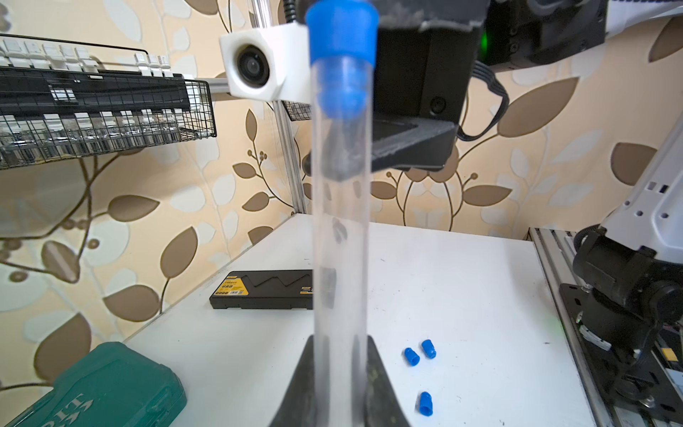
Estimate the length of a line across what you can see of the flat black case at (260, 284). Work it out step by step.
Physical span ≈ 8.5 cm
Opposite edges: (260, 270), (260, 309)
Span in pixels = 309 - 270 = 39 px
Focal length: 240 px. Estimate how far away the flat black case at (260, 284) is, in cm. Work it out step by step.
Distance from the camera = focal length · physical span / span in pixels = 240 · 8.5 / 39 = 52.3 cm
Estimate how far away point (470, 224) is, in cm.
67.7
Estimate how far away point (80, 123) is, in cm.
29.4
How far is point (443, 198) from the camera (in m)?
0.682
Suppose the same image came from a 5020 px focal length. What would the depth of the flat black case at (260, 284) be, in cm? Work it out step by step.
Distance from the camera = focal length · physical span / span in pixels = 5020 · 8.5 / 39 = 1094.1 cm
